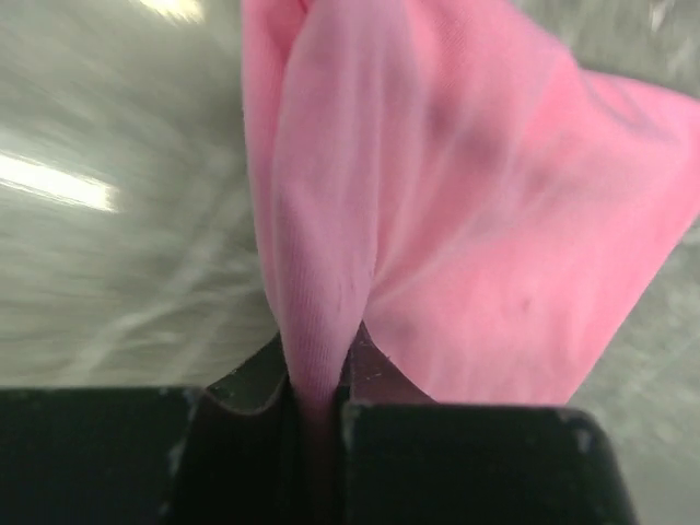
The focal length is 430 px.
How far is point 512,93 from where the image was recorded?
16.1cm

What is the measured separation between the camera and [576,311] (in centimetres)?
22.3

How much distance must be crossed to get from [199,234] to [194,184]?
1.9cm

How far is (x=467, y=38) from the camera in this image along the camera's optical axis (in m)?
0.148

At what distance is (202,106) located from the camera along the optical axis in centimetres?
13.9

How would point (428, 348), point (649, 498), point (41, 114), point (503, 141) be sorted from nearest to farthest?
point (41, 114)
point (503, 141)
point (428, 348)
point (649, 498)

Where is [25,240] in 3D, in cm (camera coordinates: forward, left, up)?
(13.8, 10.5, 0.8)

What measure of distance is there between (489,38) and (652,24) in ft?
0.290

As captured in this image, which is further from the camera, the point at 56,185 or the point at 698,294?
the point at 698,294

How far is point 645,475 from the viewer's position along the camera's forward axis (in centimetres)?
35.7

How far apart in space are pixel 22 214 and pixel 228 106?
7.4cm

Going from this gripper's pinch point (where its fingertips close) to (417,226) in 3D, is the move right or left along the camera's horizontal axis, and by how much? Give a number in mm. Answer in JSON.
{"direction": "right", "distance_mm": 33}

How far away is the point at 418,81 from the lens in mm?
150

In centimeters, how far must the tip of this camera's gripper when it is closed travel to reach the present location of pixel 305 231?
4.1

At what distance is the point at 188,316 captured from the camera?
0.548ft

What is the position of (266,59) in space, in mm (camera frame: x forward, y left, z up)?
(134, 26, 65)

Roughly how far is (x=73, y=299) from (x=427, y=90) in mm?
146

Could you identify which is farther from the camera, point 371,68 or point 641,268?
point 641,268

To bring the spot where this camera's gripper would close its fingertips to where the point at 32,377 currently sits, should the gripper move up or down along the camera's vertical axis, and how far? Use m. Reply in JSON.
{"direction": "down", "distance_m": 0.024}

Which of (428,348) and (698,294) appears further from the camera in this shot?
(698,294)

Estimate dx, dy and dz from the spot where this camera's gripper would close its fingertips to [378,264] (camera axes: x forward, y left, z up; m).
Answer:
(0.019, -0.018, 0.018)

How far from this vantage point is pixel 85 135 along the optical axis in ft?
0.431

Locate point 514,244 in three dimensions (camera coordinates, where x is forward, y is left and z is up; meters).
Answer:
(0.194, -0.076, 0.010)

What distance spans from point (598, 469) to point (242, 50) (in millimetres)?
144

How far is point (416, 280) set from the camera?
181 millimetres

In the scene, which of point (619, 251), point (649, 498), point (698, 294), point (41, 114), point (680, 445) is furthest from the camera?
point (649, 498)

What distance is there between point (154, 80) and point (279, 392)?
4.26 inches
